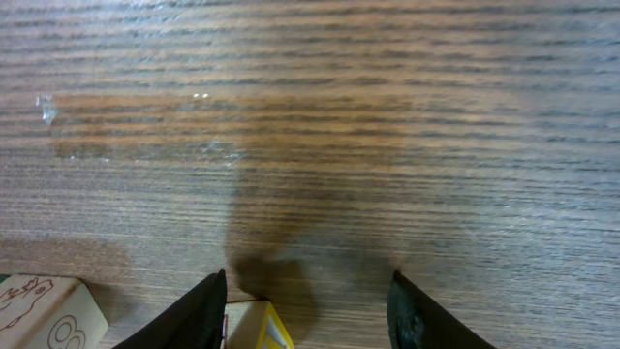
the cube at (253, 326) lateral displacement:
Left by 17 mm.
